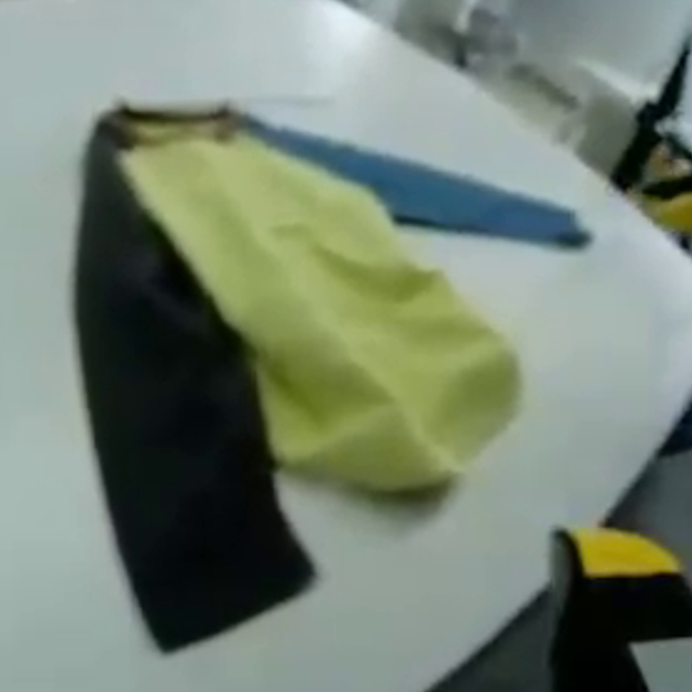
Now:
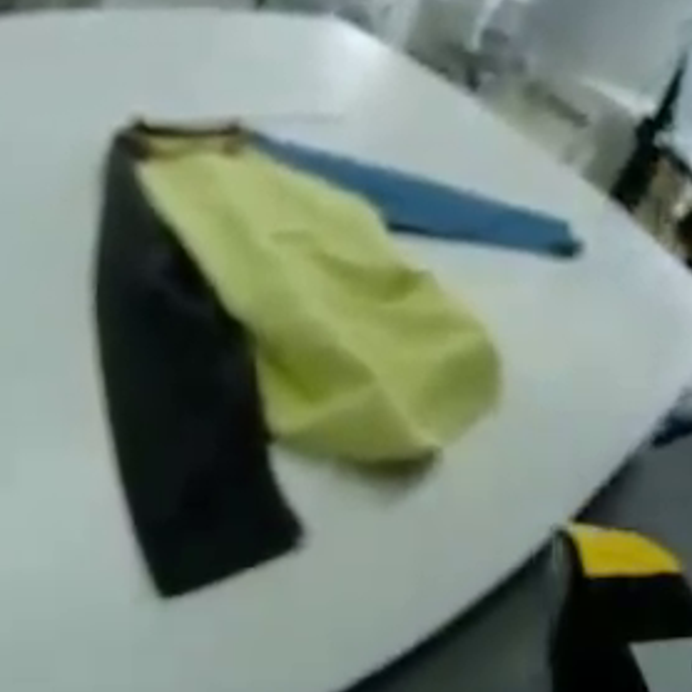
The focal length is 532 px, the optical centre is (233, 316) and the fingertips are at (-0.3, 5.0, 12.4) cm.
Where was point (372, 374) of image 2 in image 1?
[387, 394]
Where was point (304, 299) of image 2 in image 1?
[310, 307]
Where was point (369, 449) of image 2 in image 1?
[386, 477]
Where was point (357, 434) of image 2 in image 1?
[371, 460]
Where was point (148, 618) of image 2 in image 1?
[146, 669]
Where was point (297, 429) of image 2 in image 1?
[305, 455]
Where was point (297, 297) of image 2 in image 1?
[302, 304]
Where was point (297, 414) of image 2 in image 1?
[305, 438]
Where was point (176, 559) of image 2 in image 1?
[174, 607]
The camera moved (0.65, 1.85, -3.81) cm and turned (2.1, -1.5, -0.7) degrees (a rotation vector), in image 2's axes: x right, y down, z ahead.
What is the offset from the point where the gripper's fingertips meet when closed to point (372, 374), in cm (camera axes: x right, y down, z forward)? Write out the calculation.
Same point in image 1: (387, 394)
Lens distortion: small
Without the rotation = (387, 394) rotated by (-2.1, 1.5, 0.7) degrees = (402, 417)
Disparity in y = 417 − 374 = 43 px
Pixels from centre = 417 − 316 = 101 px
Depth = (focal length × move down − pixels from centre × move ahead) / disparity = (532 × 1.85 − 101 × (-3.81)) / 43 = (984.2 − (-384.81)) / 43 = 1369.01 / 43 = 31.8 cm
Right of the camera ≈ 8.6 cm
Down from the camera ≈ 3.6 cm
Offset = (right, down, depth) − fingertips = (8.6, 3.6, 31.8) − (-0.3, 5.0, 12.4) = (8.9, -1.4, 19.4) cm
Between the fingers? no
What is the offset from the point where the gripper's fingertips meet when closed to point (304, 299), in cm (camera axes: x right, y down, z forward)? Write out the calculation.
Same point in image 1: (310, 307)
Lens distortion: small
Without the rotation = (310, 307) rotated by (-2.1, 1.5, 0.7) degrees = (324, 328)
Disparity in y = 328 − 299 = 29 px
Pixels from centre = 328 − 316 = 12 px
Depth = (focal length × move down − pixels from centre × move ahead) / disparity = (532 × 1.85 − 12 × (-3.81)) / 29 = (984.2 − (-45.72)) / 29 = 1029.92 / 29 = 35.5 cm
Right of the camera = (x − centre x) × depth / focal length = (304 − 233) × 35.5 / 532 = 4.7 cm
Down from the camera = (y − centre y) × depth / focal length = (299 − 316) × 35.5 / 532 = -1.1 cm
Offset = (right, down, depth) − fingertips = (4.7, -1.1, 35.5) − (-0.3, 5.0, 12.4) = (5.0, -6.1, 23.1) cm
Between the fingers? no
